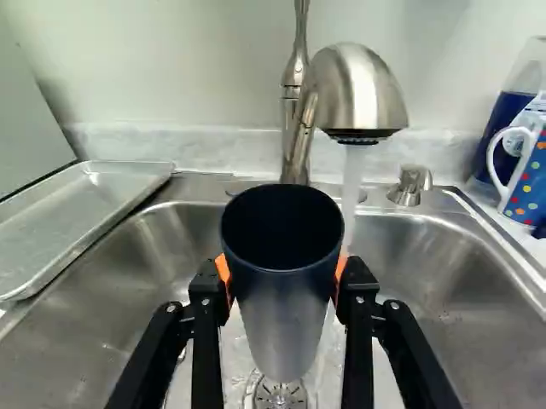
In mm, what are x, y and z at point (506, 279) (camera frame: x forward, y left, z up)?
(238, -272, -80)

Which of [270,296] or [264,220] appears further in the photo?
[264,220]

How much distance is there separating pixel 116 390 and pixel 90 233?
254 mm

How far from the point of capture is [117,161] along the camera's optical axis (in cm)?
45.4

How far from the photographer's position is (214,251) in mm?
410

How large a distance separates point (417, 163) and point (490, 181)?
0.12m

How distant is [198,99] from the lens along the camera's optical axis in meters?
0.40

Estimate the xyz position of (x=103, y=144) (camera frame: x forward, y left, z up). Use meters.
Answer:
(0.449, 0.397, 0.155)

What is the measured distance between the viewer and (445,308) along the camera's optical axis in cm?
33.1

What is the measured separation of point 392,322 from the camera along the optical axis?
111mm

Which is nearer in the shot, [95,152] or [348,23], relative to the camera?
[348,23]

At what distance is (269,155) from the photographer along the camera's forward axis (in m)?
0.43

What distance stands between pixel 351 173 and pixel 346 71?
61mm

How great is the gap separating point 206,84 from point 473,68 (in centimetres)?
46.9

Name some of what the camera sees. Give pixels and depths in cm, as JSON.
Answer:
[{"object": "brushed metal faucet", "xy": [358, 90], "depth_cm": 11.2}, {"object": "dark cup", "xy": [283, 310], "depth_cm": 11.3}, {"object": "sink", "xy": [452, 285], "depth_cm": 31.7}, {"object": "short metal fitting", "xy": [411, 186], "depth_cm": 34.0}, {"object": "drain", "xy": [280, 394], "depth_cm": 31.7}, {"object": "shallow metal tray", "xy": [81, 216], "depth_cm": 32.7}]

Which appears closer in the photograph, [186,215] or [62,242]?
[62,242]

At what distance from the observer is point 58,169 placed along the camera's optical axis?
1.325ft

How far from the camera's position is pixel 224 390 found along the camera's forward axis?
319mm
